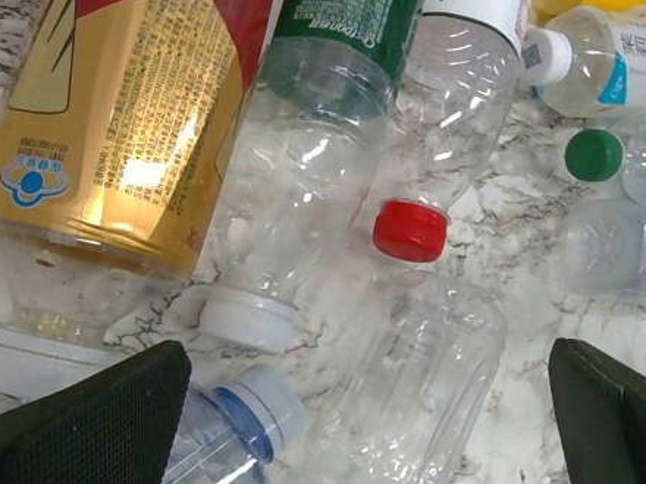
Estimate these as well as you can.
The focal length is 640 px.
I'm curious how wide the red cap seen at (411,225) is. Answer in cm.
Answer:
Measured across, the red cap seen at (411,225) comes to 3.2 cm.
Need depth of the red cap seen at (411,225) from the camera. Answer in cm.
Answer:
The red cap seen at (411,225) sits 27.3 cm from the camera.
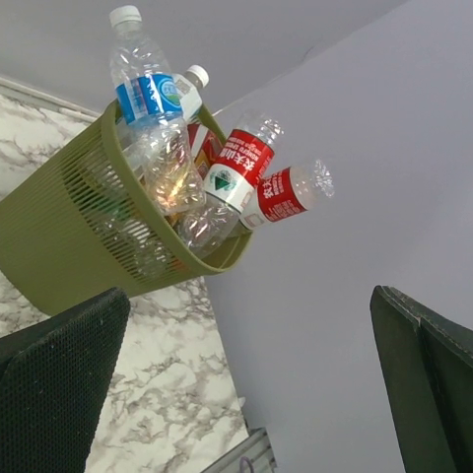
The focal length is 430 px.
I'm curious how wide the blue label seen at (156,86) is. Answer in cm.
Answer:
Measured across, the blue label seen at (156,86) comes to 4.0 cm.
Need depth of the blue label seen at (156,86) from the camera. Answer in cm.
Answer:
The blue label seen at (156,86) sits 43.7 cm from the camera.
